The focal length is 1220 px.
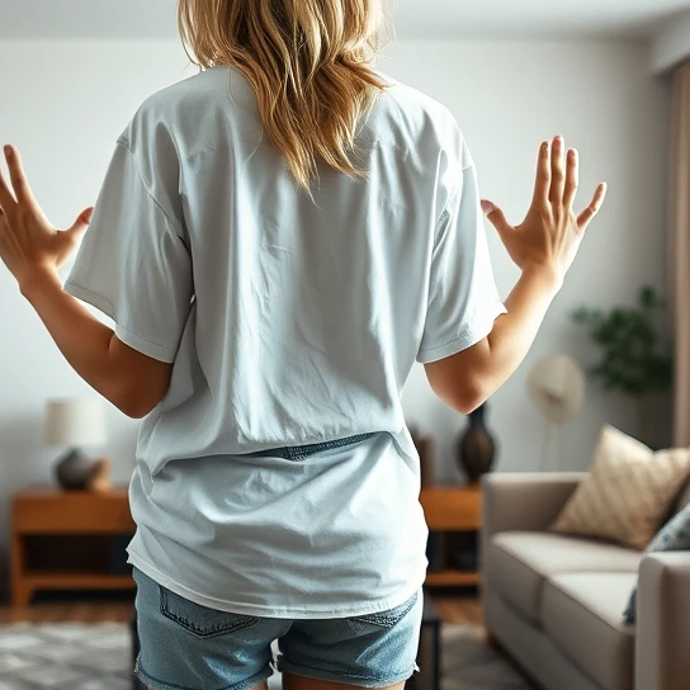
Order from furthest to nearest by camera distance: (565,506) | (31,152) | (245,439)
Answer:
(31,152) > (565,506) > (245,439)

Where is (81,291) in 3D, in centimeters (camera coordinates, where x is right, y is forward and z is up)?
(-24, 112, 5)

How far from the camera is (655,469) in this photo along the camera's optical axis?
4.37 m

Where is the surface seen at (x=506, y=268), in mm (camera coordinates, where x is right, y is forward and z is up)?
(803, 6171, 382)

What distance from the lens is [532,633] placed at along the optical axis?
3932 millimetres

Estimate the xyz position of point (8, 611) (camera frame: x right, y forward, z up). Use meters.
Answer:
(-1.49, 5.31, -1.18)

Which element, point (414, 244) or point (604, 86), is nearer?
point (414, 244)

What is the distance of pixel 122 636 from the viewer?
4.76m

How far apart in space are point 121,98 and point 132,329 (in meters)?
5.03

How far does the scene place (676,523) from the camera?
126 inches

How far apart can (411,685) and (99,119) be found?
344 cm

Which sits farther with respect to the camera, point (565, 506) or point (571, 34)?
point (571, 34)

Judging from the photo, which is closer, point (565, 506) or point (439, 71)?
point (565, 506)

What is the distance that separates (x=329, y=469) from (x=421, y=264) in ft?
0.67

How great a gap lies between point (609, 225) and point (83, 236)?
16.9ft

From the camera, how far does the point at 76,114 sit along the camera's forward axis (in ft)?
19.3

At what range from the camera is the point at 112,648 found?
4.50m

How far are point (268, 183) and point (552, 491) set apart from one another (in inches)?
146

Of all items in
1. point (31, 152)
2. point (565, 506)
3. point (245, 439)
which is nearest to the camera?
point (245, 439)

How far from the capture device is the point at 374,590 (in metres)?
1.11

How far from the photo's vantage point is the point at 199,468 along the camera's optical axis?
1.09 metres

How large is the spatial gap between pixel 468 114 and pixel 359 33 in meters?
5.00

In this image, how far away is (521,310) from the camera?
1.28m
